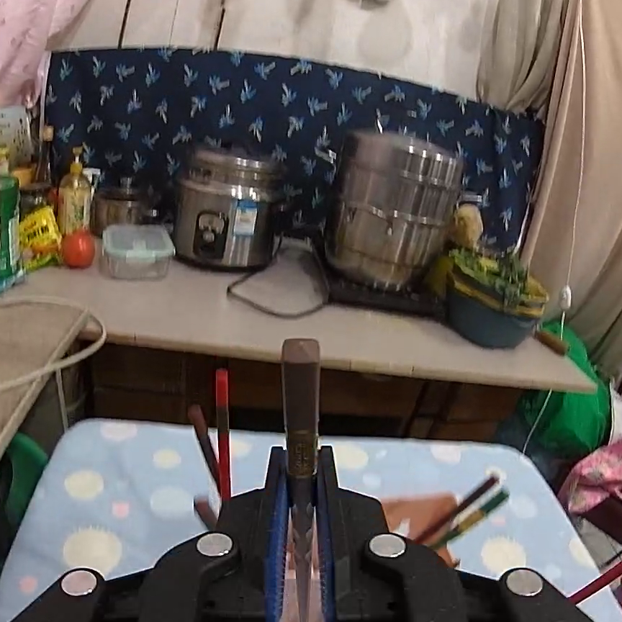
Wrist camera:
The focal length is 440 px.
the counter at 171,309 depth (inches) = 31
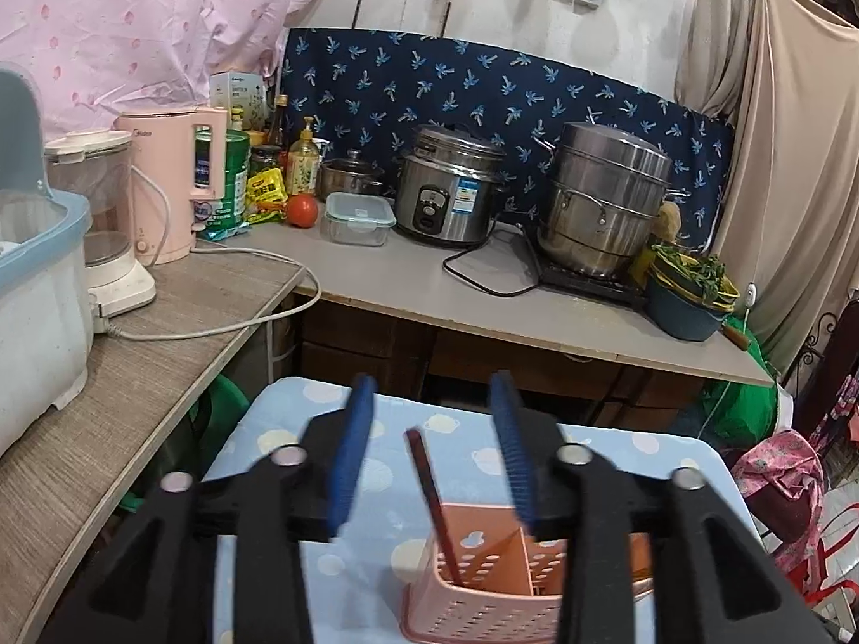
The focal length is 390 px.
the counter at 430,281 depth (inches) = 29
